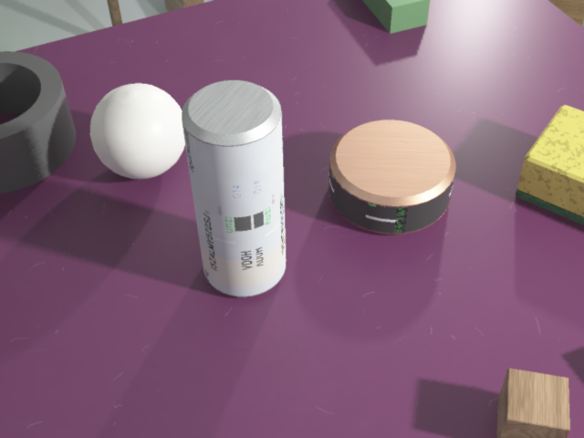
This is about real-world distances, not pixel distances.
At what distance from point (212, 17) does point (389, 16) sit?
0.520 ft

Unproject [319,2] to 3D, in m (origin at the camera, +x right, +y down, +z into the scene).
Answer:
(0.026, -0.199, 0.735)

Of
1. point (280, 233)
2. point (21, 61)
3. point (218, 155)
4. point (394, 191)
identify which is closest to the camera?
point (218, 155)

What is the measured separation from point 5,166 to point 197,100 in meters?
0.199

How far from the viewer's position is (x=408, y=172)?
1.733 ft

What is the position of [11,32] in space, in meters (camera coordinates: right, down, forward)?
(-0.792, -0.527, 2.258)

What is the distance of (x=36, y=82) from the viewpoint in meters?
0.596

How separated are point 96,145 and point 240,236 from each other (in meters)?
0.149

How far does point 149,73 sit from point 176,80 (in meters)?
0.026

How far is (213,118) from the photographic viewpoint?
0.415 metres

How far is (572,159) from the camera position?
531 millimetres

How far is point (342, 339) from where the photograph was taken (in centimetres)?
48.1

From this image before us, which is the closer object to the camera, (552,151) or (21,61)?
(552,151)

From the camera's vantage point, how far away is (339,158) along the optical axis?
1.768 ft

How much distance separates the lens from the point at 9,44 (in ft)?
7.279

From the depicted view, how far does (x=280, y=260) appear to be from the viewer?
1.625 ft

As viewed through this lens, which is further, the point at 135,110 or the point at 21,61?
the point at 21,61
